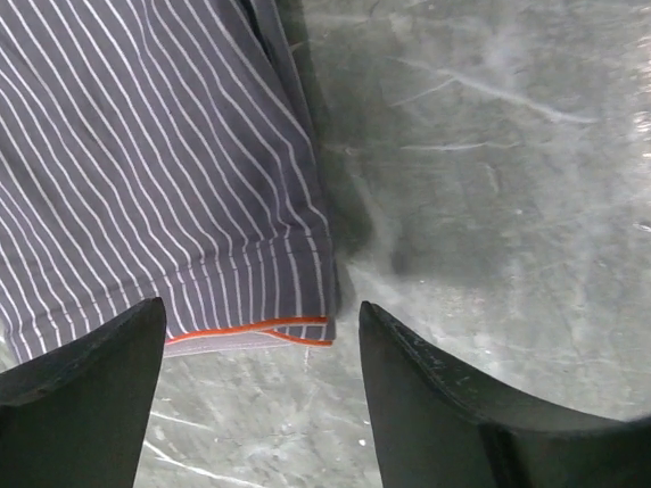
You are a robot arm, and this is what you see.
**When you look at this photo, can you tell me which of the two, the surface at column 274, row 482 or the surface at column 434, row 115, is positioned farther away from the camera that took it? Answer in a sentence.**
The surface at column 274, row 482 is further.

**is the surface at column 633, row 115 further away than 71 millimetres from cam
Write 1 for yes and 0 for no.**
1

**Report the depth value at the surface at column 467, row 117. Tell me briefly.**
About 142 millimetres.

**Along the viewing direction, how far away is the surface at column 554, row 142? Tell me briefly.**
140 millimetres, roughly.

**How far is the surface at column 542, row 215 from where the picture was taken? Tell me briefly.**
149 millimetres from the camera.

**What's the camera depth reading for the surface at column 524, row 88? Tell me briefly.**
136 millimetres or so.

